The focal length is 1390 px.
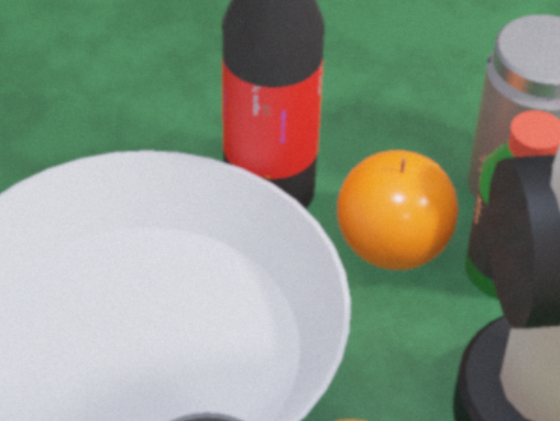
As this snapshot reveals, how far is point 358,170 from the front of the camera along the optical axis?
836 mm

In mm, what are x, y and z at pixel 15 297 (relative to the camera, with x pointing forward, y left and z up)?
(834, 159, -52)

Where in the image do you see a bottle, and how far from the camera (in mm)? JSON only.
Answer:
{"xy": [273, 47], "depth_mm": 781}

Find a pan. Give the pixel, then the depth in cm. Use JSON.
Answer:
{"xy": [117, 307], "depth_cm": 83.0}

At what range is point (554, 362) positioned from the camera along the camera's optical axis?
0.70 metres

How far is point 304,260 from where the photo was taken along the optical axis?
0.83 meters

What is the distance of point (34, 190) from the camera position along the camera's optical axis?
845 mm

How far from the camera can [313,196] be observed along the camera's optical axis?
898 millimetres

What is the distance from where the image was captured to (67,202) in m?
0.86

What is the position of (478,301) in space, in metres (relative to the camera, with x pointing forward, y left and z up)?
(0.845, -0.121, -0.055)

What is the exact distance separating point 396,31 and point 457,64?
55 mm

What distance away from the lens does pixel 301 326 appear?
2.689ft

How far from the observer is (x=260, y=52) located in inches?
30.84
